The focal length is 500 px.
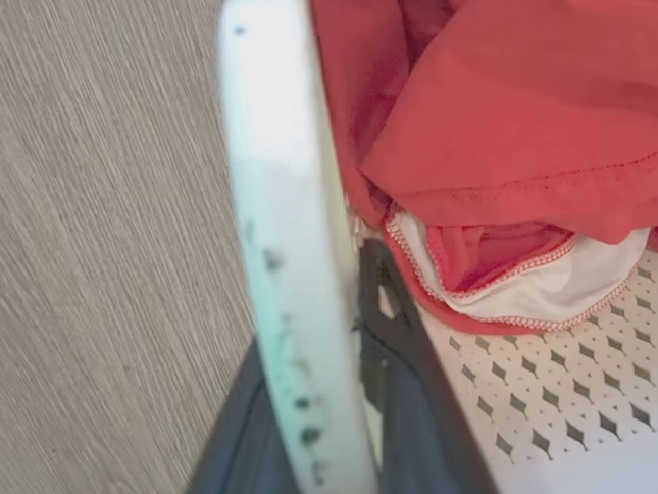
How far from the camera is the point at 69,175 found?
0.965 feet

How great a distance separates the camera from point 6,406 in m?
0.356

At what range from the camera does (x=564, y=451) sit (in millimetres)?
162

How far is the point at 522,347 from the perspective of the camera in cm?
19.3

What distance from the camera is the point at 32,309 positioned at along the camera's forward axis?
32.8cm

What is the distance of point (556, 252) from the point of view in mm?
178

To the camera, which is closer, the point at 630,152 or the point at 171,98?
the point at 630,152

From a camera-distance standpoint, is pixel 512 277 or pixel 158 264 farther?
pixel 158 264

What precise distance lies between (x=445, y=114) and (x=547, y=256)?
0.237 feet

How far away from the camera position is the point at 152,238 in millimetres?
313

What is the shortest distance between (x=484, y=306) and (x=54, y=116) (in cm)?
25.1

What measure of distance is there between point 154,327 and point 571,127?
0.932 feet

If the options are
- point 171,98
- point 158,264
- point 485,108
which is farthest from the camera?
point 158,264

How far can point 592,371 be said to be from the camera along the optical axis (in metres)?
0.182

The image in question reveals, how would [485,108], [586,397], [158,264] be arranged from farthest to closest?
[158,264]
[586,397]
[485,108]

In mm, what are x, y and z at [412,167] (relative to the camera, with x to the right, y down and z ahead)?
(27, -25, 156)

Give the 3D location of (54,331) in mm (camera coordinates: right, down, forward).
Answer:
(-176, 53, 335)

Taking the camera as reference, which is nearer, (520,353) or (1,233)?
(520,353)

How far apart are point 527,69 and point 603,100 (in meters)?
0.027

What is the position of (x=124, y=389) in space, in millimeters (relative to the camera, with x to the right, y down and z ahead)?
(-138, 95, 356)

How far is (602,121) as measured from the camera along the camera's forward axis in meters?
0.140

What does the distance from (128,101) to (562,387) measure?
0.258m

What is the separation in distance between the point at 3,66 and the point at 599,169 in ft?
0.977
